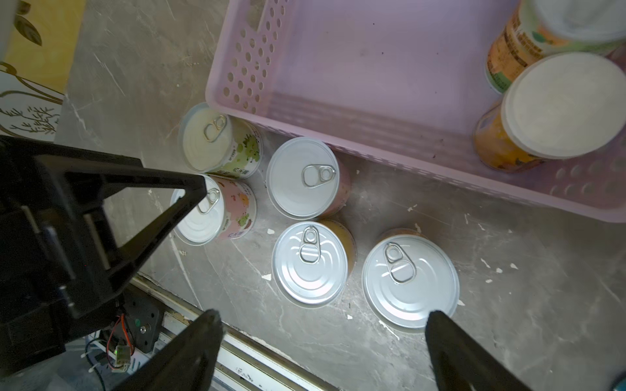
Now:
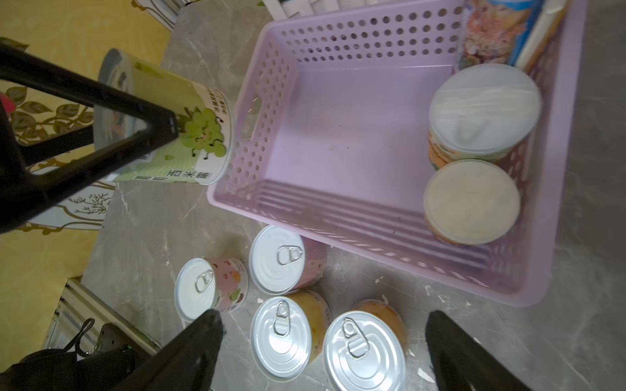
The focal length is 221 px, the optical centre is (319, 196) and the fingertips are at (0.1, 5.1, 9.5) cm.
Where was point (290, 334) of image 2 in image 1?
[320, 261]
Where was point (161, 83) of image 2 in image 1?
out of view
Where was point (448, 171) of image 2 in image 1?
[545, 66]
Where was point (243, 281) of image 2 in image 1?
[251, 207]
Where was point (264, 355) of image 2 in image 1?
[288, 282]
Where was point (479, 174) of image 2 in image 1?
[588, 70]
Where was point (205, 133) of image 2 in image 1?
out of view
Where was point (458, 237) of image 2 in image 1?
[547, 148]
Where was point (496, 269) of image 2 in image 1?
[562, 192]
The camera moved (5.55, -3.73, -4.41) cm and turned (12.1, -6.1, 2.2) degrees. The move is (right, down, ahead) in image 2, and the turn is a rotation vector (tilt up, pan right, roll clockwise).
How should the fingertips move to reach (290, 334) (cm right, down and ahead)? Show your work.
Match in image 1: (320, 261)
Lens distortion: small
With the camera's turn undone = (320, 261) rotated by (-12.1, 6.1, -2.2) degrees = (349, 316)
Disparity in x = 349 - 290 = 59 px
Pixels from centre = 349 - 319 = 30 px
Depth = (focal length * move right - pixels from centre * move ahead) / disparity = (221 * 5.55 - 30 * (-4.41)) / 59 = (1226.55 - (-132.3)) / 59 = 1358.85 / 59 = 23.0 cm
Right of the camera ~ -3.1 cm
Down from the camera ~ 13.5 cm
Offset = (right, down, depth) - fingertips = (-3.1, 13.5, 23.0) - (0.1, 5.1, 9.5) = (-3.2, 8.4, 13.5) cm
Is that point where the fingertips would close? no
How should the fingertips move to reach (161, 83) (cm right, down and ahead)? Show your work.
Match in image 1: out of view, so can't triangulate
Estimated depth ~ 13.5 cm
Right of the camera ~ -9.7 cm
Down from the camera ~ -6.4 cm
Offset = (right, down, depth) - fingertips = (-9.7, -6.4, 13.5) - (0.1, 5.1, 9.5) = (-9.8, -11.5, 4.0) cm
Is that point where the fingertips would close? no
